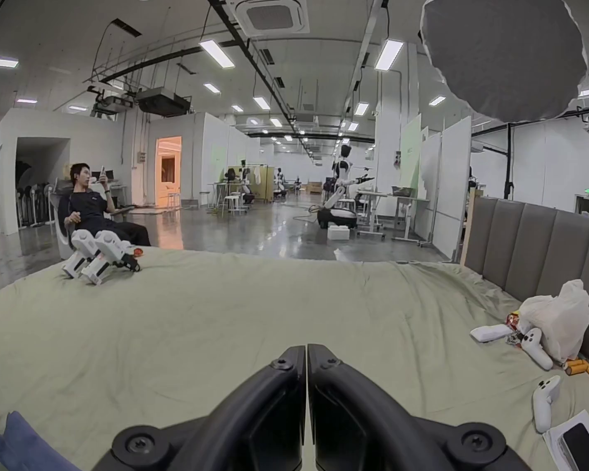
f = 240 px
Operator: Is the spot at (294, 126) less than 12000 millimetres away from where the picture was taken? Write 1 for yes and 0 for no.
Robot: 1
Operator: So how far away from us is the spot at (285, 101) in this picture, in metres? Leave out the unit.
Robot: 7.246
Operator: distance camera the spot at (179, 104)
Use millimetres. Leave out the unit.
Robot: 5777
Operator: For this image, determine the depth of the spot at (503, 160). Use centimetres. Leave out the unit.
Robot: 563.3
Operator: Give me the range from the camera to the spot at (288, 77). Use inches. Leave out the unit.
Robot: 249.6
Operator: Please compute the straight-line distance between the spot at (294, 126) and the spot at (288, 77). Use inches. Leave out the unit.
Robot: 65.4
